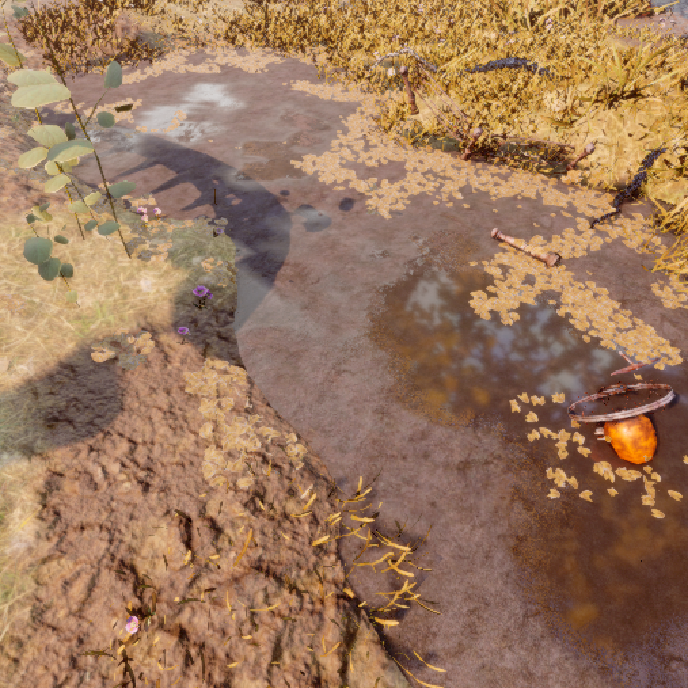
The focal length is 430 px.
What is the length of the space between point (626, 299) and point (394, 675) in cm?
612

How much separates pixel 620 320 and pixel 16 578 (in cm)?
770

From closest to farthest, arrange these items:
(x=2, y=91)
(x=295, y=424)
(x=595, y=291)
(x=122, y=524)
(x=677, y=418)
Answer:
(x=122, y=524), (x=295, y=424), (x=677, y=418), (x=595, y=291), (x=2, y=91)

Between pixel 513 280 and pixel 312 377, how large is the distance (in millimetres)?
3641

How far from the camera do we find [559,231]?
313 inches

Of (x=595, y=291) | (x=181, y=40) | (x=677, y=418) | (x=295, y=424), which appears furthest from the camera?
(x=181, y=40)

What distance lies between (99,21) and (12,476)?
43.8 ft

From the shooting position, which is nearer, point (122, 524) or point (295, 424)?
point (122, 524)

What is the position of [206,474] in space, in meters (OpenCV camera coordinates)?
(-1.39, 1.31, 4.24)

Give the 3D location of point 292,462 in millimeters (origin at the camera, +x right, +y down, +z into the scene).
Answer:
(-553, 1237, 4475)

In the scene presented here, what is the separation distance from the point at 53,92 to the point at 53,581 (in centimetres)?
460

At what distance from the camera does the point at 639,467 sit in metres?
5.01

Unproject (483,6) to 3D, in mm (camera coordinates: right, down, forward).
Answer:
(4747, -11632, 15633)

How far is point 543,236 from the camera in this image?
7.79 meters

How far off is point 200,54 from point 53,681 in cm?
1439

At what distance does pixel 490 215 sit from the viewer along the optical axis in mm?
8111

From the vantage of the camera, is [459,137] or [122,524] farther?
[459,137]

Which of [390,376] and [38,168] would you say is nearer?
[390,376]

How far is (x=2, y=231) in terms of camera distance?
603 centimetres

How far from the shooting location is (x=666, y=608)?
4087 millimetres

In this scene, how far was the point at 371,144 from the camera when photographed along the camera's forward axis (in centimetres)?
955

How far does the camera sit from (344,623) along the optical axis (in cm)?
363

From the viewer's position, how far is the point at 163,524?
388 cm
